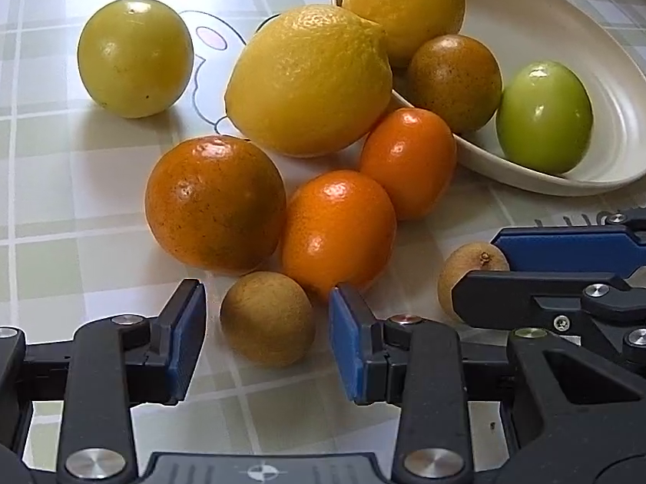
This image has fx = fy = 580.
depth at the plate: 33 centimetres
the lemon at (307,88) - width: 5 centimetres
